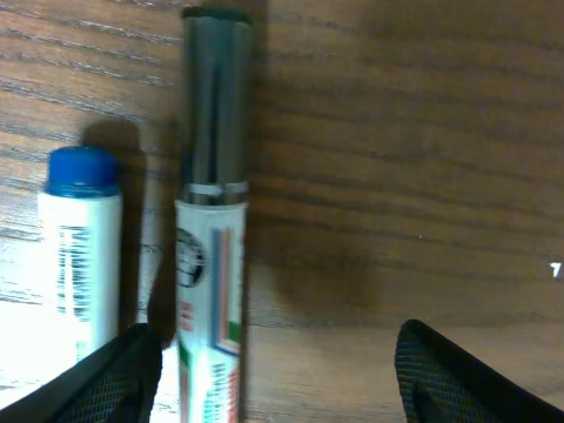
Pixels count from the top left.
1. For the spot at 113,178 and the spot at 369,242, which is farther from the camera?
The spot at 369,242
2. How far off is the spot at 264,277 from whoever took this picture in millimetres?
100 millimeters
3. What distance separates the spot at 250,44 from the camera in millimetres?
85 millimeters
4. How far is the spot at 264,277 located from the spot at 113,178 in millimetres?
44 millimeters
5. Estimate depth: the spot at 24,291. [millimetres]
93 millimeters
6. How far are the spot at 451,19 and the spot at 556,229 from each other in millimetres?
65 millimeters
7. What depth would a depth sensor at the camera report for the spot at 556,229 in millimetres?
107 millimeters
